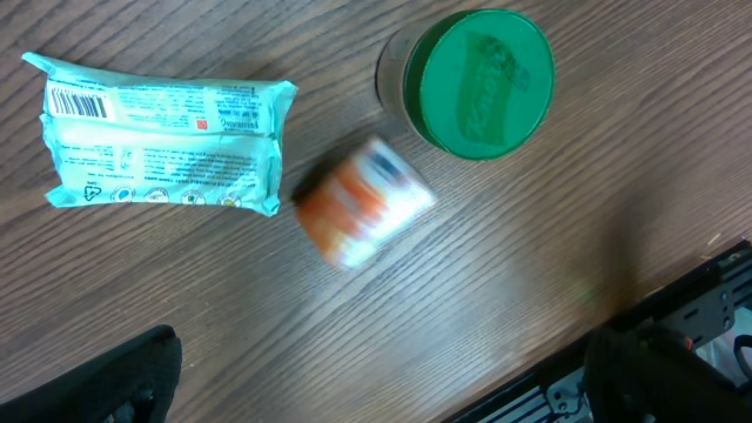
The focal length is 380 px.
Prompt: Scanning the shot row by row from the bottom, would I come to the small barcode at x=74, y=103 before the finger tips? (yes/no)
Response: No

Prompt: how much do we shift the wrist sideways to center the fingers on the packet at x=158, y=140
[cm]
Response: Left by 11.9 centimeters

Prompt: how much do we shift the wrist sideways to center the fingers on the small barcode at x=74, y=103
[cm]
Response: Left by 15.3 centimeters

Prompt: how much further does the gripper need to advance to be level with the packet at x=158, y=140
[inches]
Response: 5.2 inches

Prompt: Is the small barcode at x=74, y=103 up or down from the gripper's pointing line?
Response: Up

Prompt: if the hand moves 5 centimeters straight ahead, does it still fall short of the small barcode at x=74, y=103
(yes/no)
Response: Yes

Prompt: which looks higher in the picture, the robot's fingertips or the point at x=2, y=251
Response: The point at x=2, y=251

